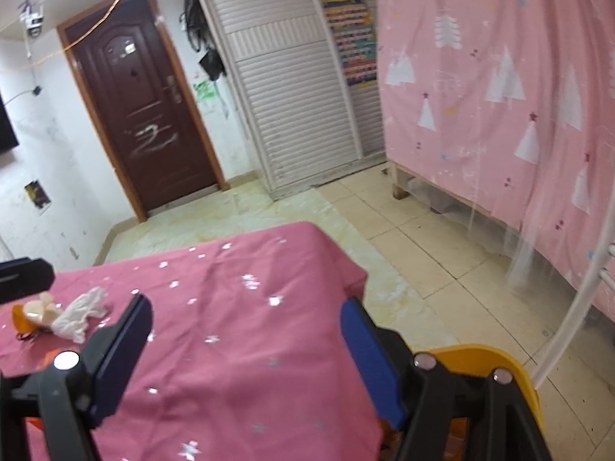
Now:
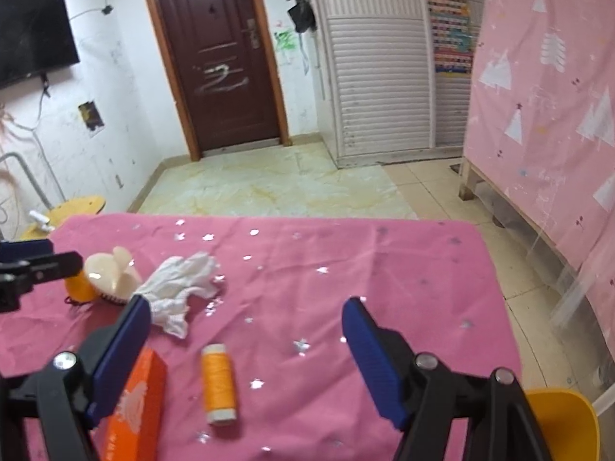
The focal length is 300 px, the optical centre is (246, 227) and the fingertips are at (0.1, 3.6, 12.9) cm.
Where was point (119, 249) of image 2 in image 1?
[44, 295]
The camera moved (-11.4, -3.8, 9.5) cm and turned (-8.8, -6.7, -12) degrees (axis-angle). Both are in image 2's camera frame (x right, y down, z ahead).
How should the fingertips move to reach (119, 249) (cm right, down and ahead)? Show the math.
Match in image 1: (44, 295)
Lens distortion: too large to triangulate
Depth by eye ≈ 25.8 cm
Right of the camera ≈ -11.7 cm
Down from the camera ≈ 2.1 cm
From the fingertips = (right, down, depth) − fingertips = (-11.7, 2.1, 25.8) − (0.1, 3.6, 12.9) = (-11.8, -1.5, 12.9) cm
Would the fingertips close on that exact spot? no
